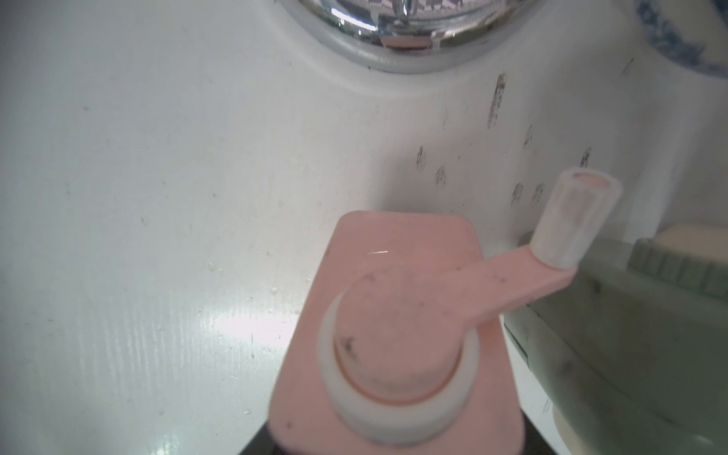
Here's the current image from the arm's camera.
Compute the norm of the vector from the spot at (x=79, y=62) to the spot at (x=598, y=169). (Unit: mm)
261

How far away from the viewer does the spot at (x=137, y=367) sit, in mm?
155

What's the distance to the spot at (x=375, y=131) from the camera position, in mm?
129

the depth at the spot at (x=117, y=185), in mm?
132

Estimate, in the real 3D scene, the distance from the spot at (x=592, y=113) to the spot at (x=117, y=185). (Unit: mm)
246

